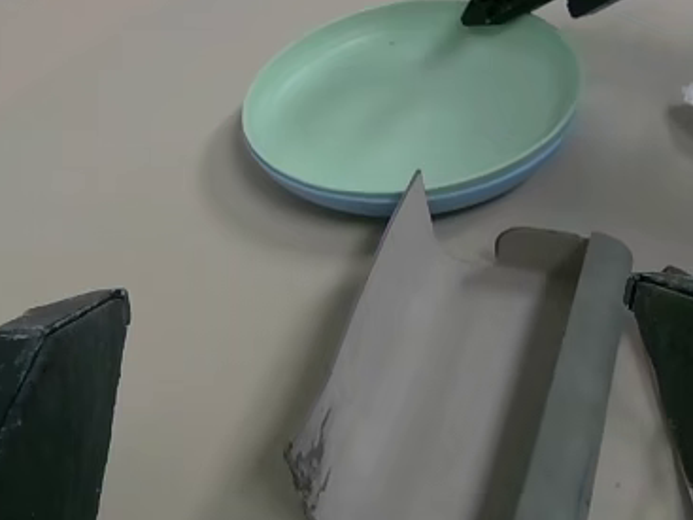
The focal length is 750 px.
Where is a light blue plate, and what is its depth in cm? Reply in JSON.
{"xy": [340, 193], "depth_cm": 37.2}
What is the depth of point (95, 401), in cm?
8.9
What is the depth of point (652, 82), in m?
0.429
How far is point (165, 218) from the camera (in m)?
0.407
